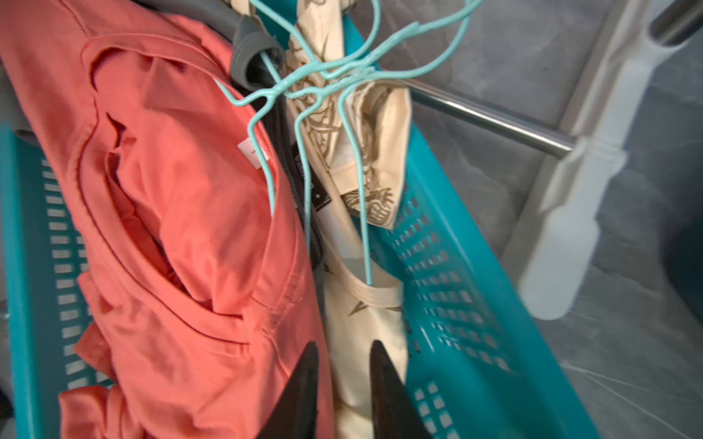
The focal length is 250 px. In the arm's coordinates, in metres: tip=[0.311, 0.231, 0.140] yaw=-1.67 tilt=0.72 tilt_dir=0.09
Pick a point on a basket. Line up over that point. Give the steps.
Basket: at (521, 389)
Where the gripper would land: (364, 321)
Gap right in the picture ≈ 0.077 m
Gap up in the picture ≈ -0.019 m
Picture right, in the arm's axes = (cos(yaw), sin(yaw)) = (cos(-1.67), sin(-1.67)) = (-0.099, -0.995)
Picture up, in the arm's axes = (-sin(yaw), cos(yaw)) = (0.995, -0.099)
Move = gap right × picture right + gap up × picture up = 0.077 × (-0.099, -0.995) + (-0.019) × (0.995, -0.099) = (-0.027, -0.075) m
Target = tip + move = (0.311, 0.231) + (-0.027, -0.075) = (0.284, 0.156) m
Distance to move = √((-0.027)² + (-0.075)²) = 0.080 m
Already lined up (within 0.02 m)? 0.080 ≥ 0.02, so no
